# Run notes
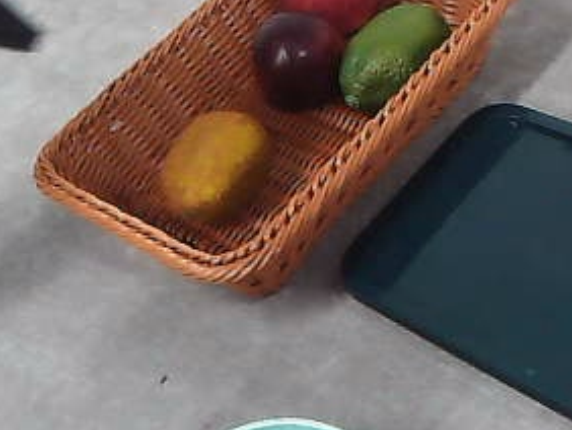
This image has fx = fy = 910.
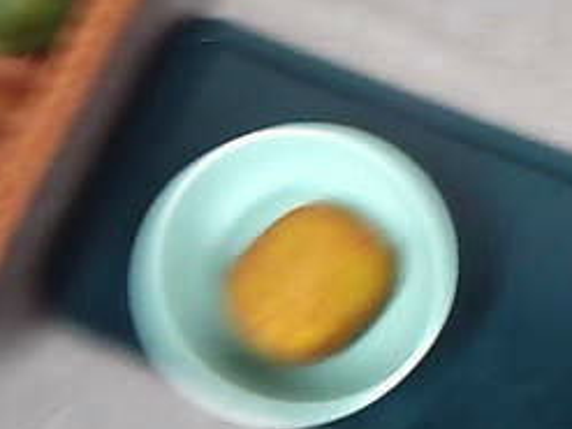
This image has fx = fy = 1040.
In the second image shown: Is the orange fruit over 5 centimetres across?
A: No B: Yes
B
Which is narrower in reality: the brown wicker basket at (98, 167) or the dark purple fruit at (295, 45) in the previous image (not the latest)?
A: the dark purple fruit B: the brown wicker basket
A
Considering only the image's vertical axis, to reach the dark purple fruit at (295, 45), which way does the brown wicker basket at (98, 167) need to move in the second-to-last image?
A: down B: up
B
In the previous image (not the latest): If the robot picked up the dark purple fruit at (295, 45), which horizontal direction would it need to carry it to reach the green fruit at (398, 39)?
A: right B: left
A
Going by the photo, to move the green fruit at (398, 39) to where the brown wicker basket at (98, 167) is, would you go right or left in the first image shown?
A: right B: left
B
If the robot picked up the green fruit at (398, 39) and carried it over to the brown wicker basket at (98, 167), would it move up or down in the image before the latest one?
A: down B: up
A
